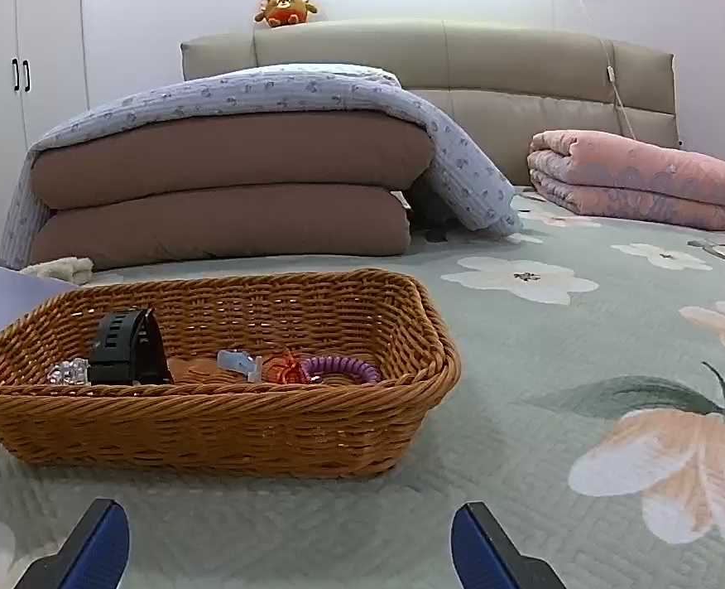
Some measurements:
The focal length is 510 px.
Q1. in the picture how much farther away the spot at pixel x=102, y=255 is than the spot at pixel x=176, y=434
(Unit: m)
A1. How much farther the spot at pixel x=102, y=255 is than the spot at pixel x=176, y=434 from the camera: 0.49 meters.

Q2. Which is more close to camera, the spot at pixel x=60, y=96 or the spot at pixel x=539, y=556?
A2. Comparing how far the spot at pixel x=60, y=96 and the spot at pixel x=539, y=556 are from the camera, the nearer is the spot at pixel x=539, y=556.

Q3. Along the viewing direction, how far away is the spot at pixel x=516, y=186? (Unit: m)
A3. The spot at pixel x=516, y=186 is at a depth of 1.72 meters.

